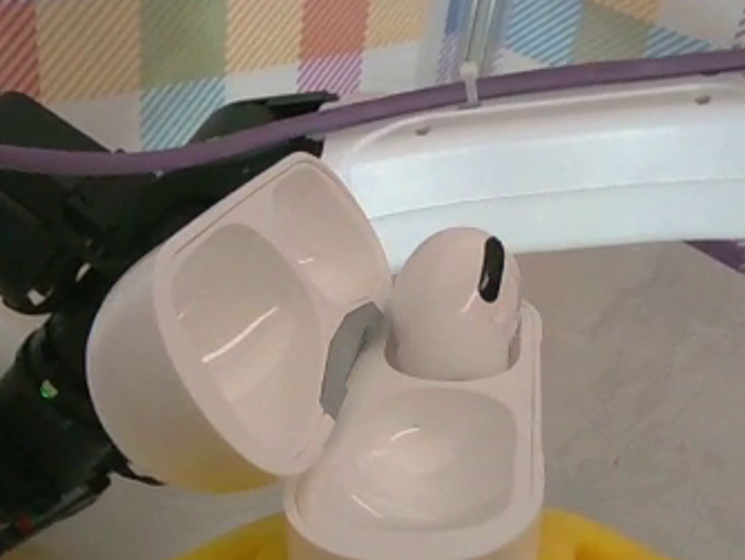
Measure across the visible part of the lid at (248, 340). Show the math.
True size ~ 2.1 cm
Edge pixels: (175, 237), (322, 444)
Size in the image = sqrt((322 - 175)**2 + (444 - 237)**2) = 254 px
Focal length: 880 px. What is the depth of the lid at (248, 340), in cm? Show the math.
Depth = focal length * true size / size in the image = 880 * 2.1 / 254 = 7.3 cm
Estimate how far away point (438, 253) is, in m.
0.099
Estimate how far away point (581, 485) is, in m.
0.544
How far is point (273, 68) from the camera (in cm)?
85.4
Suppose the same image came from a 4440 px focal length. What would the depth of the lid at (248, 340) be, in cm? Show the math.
Depth = focal length * true size / size in the image = 4440 * 2.1 / 254 = 36.7 cm
